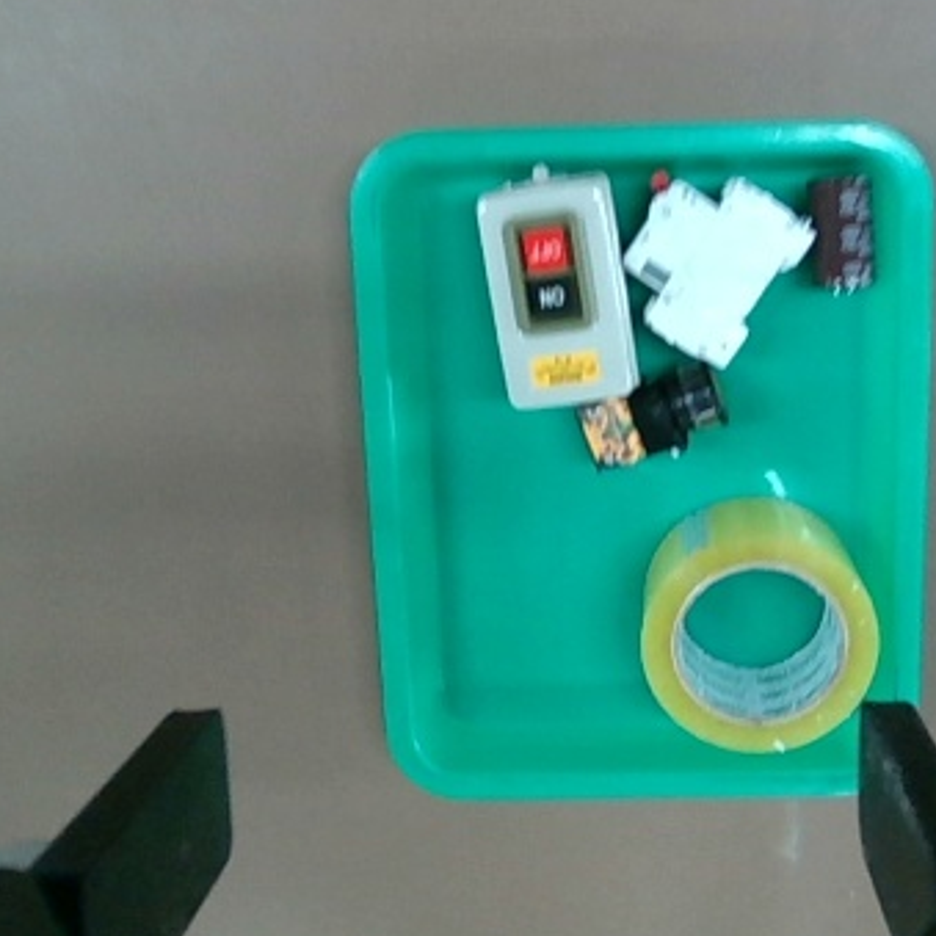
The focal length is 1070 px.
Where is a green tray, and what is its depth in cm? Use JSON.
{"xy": [512, 545], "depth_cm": 54.2}
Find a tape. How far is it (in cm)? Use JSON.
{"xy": [782, 702], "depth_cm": 51.5}
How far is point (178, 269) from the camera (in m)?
0.520
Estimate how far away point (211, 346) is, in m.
0.526
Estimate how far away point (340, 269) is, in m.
0.517
